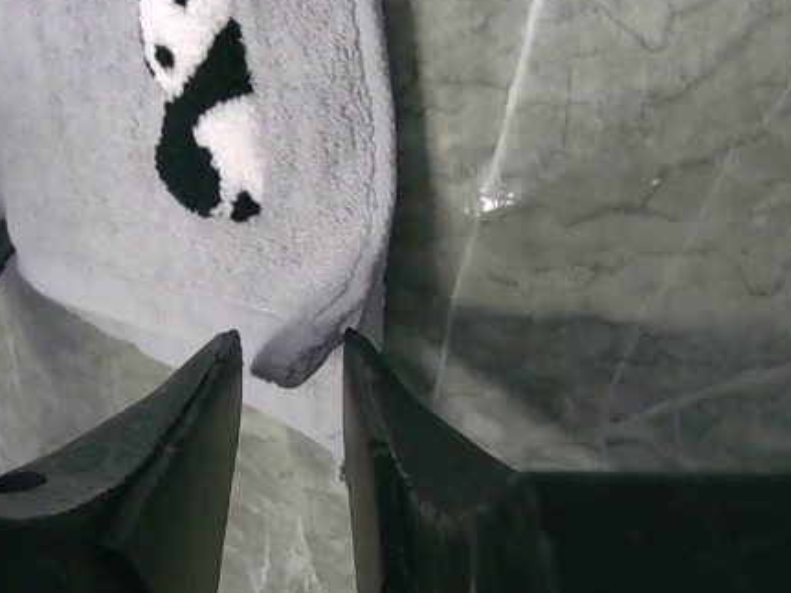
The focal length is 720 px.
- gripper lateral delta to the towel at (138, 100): Left by 0.044 m.
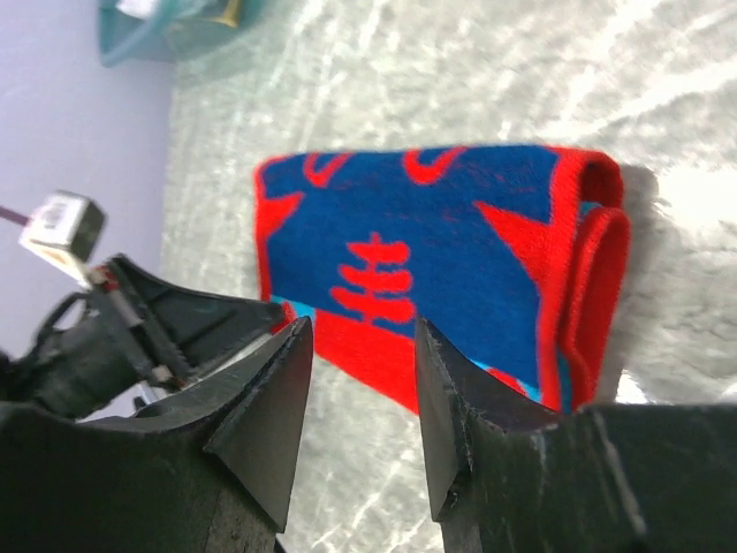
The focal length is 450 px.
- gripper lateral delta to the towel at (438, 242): Right by 0.034 m.
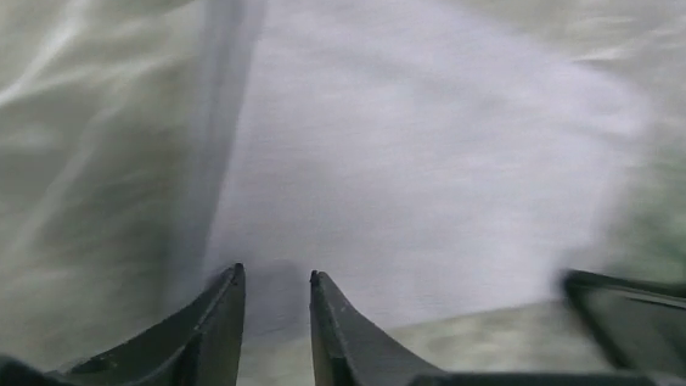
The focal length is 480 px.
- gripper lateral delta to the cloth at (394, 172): Right by 0.047 m.
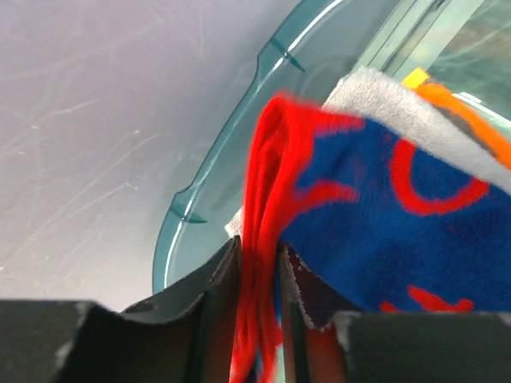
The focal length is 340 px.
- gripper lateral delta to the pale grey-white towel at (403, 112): Right by 0.069 m.
